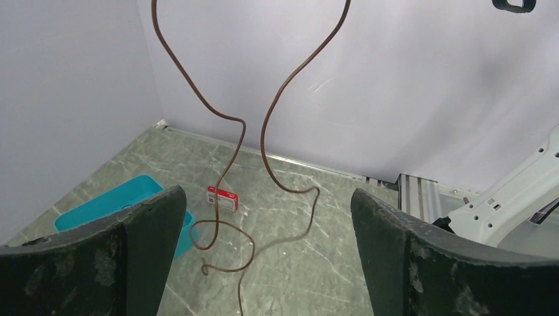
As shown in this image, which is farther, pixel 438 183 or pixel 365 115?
pixel 438 183

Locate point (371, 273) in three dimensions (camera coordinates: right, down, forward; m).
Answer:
(0.038, 0.047, 0.116)

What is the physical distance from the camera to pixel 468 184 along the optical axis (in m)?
0.70

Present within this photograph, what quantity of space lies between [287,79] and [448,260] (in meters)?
0.63

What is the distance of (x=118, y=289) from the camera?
88mm

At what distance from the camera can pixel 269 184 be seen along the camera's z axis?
68.4 centimetres

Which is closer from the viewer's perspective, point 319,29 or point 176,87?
point 319,29

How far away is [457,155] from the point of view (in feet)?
2.17

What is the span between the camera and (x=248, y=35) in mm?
636

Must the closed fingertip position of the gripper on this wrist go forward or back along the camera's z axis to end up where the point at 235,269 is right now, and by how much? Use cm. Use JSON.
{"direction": "forward", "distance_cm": 36.3}

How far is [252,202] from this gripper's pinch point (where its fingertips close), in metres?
0.49

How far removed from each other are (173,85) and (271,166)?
0.36 m

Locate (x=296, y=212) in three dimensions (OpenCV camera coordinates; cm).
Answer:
(3.8, 11.6, 62.1)

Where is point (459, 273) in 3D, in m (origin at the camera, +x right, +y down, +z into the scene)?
(0.039, 0.024, 0.060)

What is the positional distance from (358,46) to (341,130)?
0.673 feet

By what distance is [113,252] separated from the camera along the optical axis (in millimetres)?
84

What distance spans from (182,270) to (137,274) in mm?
450

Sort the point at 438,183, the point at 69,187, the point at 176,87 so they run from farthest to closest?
the point at 176,87 > the point at 438,183 > the point at 69,187

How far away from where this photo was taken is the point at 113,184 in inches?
25.53

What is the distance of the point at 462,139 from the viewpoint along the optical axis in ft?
2.08

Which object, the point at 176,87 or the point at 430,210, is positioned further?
the point at 176,87

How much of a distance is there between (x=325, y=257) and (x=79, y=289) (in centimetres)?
51.6

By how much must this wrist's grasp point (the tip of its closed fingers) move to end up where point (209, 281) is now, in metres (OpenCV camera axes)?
(-0.115, 0.194, 0.343)

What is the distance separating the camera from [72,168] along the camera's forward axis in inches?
24.43

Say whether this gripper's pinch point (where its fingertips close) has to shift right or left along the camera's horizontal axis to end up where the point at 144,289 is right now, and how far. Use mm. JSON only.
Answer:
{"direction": "left", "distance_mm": 44}

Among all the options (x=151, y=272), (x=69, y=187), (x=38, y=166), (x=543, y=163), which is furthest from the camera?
(x=69, y=187)

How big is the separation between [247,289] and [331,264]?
0.16m
